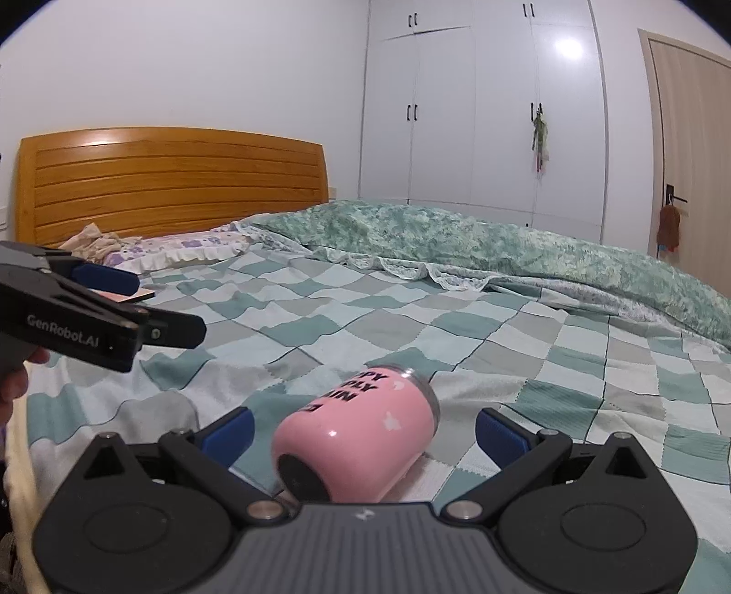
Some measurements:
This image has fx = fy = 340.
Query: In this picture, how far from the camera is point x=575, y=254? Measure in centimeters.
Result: 74.4
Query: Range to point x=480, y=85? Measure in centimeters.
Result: 164.6
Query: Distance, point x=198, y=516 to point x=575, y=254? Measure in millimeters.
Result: 927
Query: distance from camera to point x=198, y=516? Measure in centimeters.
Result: 5.0
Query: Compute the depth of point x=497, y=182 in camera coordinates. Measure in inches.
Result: 71.1
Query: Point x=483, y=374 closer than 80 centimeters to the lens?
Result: yes
